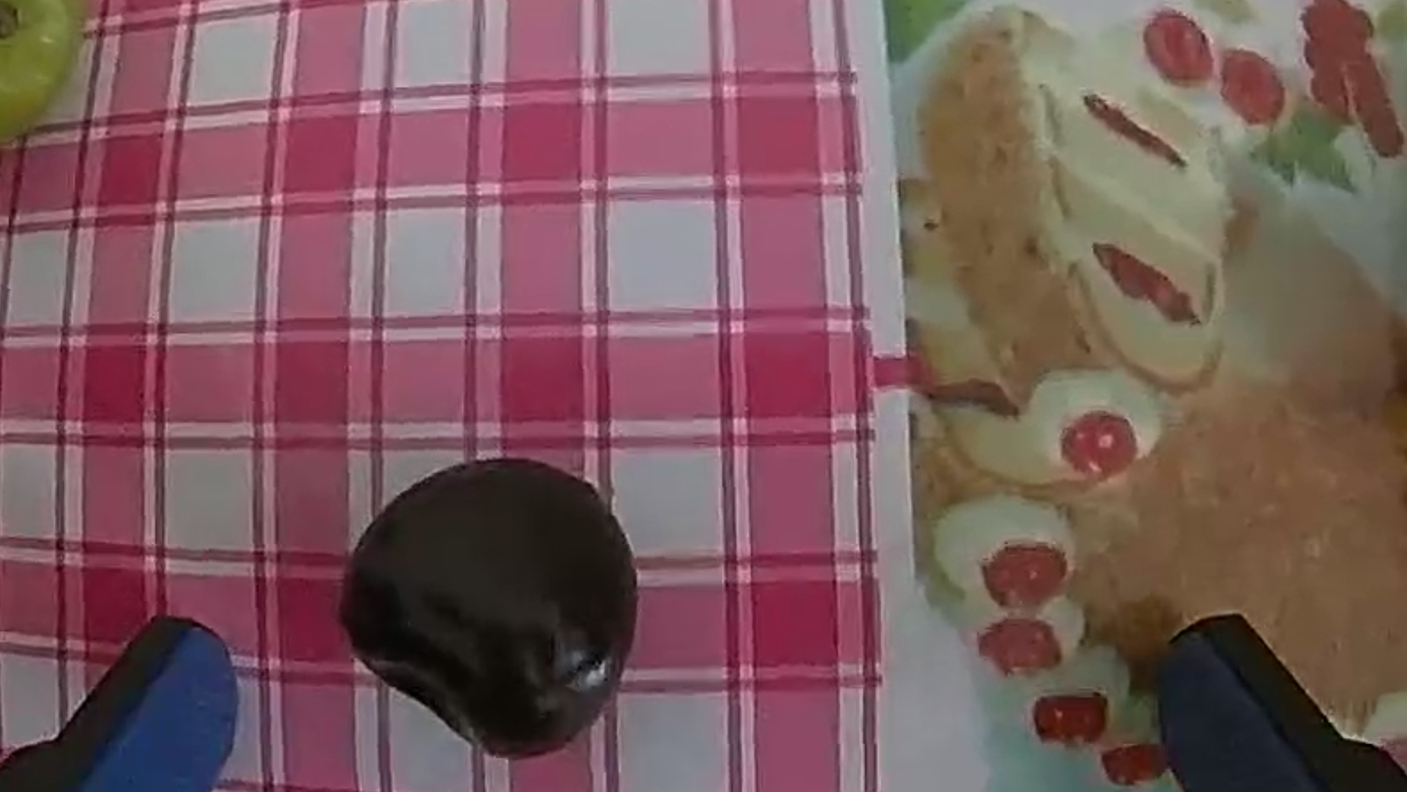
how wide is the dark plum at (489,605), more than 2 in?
No.
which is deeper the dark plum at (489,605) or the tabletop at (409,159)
The tabletop.
